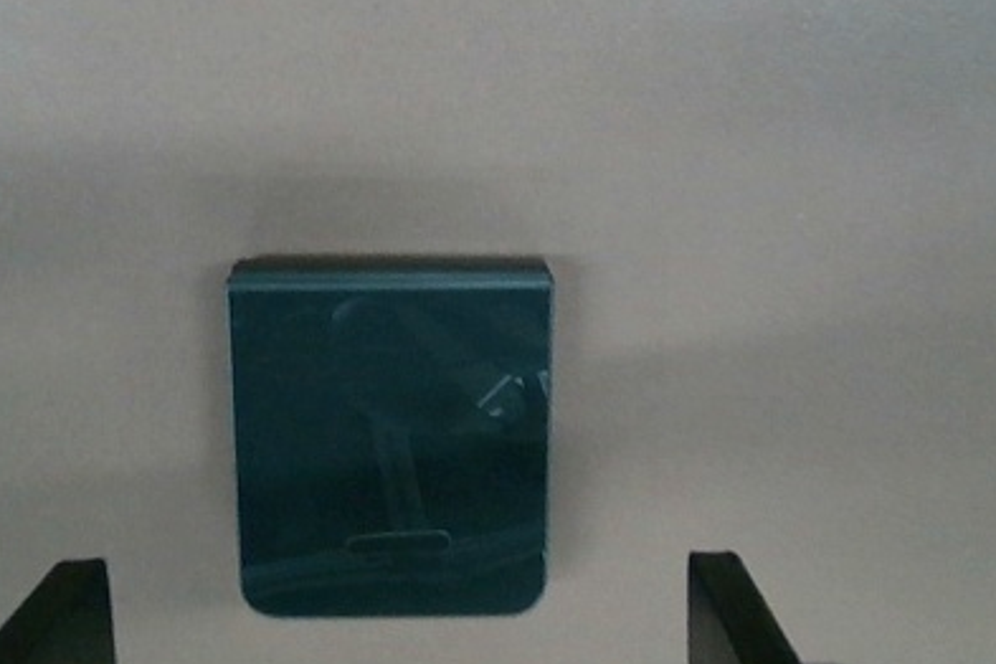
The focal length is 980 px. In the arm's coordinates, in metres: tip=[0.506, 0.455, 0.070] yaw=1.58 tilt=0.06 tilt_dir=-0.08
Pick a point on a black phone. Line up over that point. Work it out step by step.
Black phone: pixel (389, 437)
Spot straight below the gripper: (414, 449)
Error right in the picture ~ -0.006 m
Error up in the picture ~ 0.003 m
Picture right, in the arm's axes = (cos(yaw), sin(yaw)) = (cos(1.58), sin(1.58)) = (-0.009, 1.000)
Picture up, in the arm's axes = (-sin(yaw), cos(yaw)) = (-1.000, -0.009)
Move = error right * picture right + error up * picture up = -0.006 * (-0.009, 1.000) + 0.003 * (-1.000, -0.009) = (-0.003, -0.006) m
Goal = tip + move = (0.506, 0.455) + (-0.003, -0.006) = (0.503, 0.449) m
Distance to move = sqrt((-0.003)**2 + (-0.006)**2) = 0.007 m
Lined up to begin with (within 0.02 m)? 0.007 < 0.02, so yes
